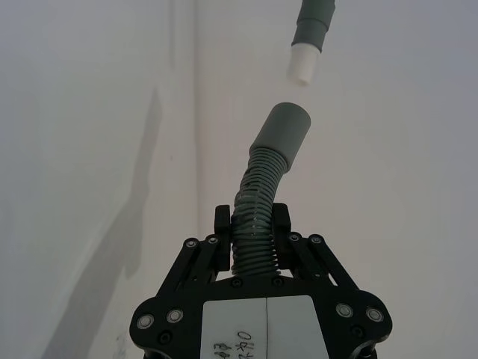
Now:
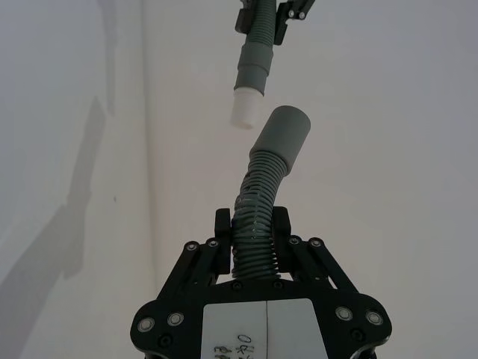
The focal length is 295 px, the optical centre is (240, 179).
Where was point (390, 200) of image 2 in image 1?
[444, 184]
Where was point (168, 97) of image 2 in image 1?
[218, 66]
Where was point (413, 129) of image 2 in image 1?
out of view
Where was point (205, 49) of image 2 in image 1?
[257, 16]
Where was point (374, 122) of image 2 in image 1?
[435, 98]
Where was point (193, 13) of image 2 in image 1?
out of view
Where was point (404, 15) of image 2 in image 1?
out of view
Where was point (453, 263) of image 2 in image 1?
out of view
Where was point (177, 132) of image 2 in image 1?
[226, 103]
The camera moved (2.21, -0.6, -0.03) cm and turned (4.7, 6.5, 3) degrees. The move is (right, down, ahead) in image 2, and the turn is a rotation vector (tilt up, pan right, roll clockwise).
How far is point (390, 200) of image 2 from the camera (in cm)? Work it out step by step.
Same point in image 1: (444, 184)
Lens distortion: small
Without the rotation = (444, 184) rotated by (-4.7, -6.5, -3) degrees = (399, 198)
Parallax in x = 399 − 390 = 9 px, too small to triangulate
Depth ≈ 60.0 cm
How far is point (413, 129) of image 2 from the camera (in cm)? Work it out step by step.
Same point in image 1: out of view, so can't triangulate
Depth ≈ 59.7 cm
